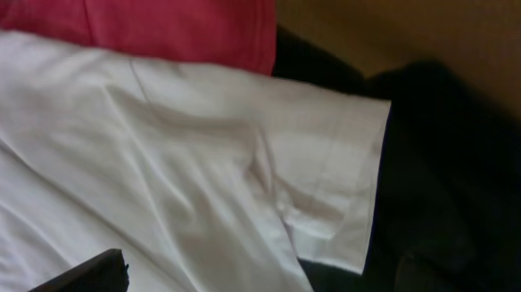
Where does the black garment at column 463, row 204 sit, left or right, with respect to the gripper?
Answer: Right!
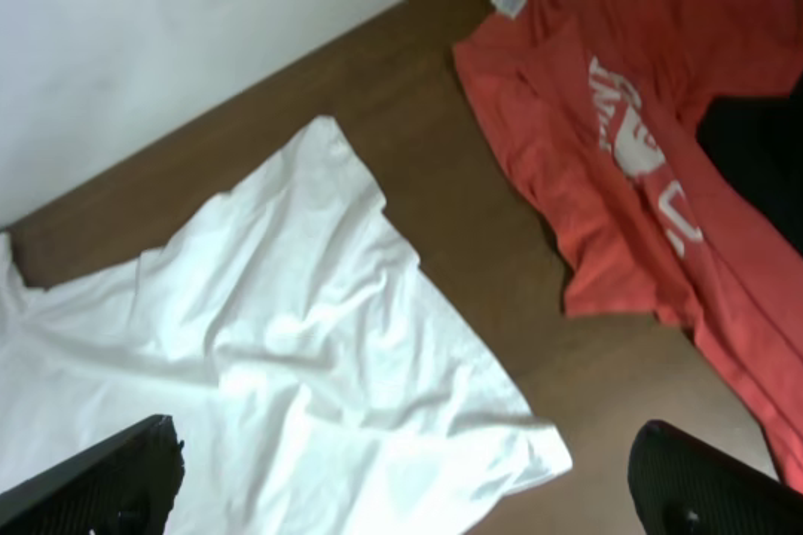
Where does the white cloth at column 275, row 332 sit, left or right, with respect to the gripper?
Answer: Left!
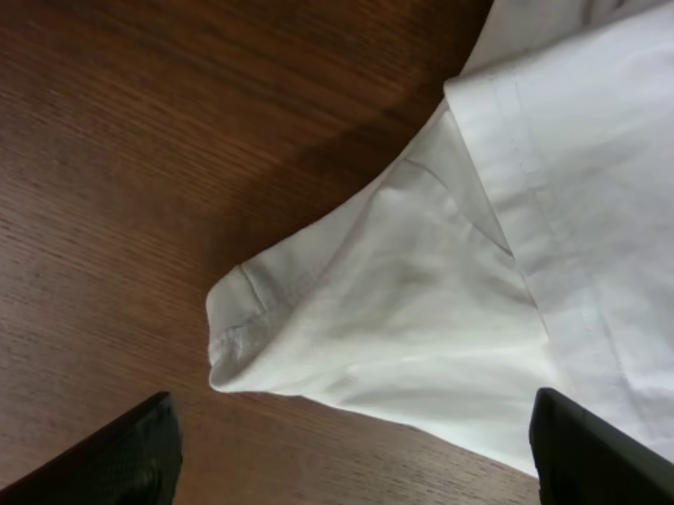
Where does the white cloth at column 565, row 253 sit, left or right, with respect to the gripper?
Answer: Right!
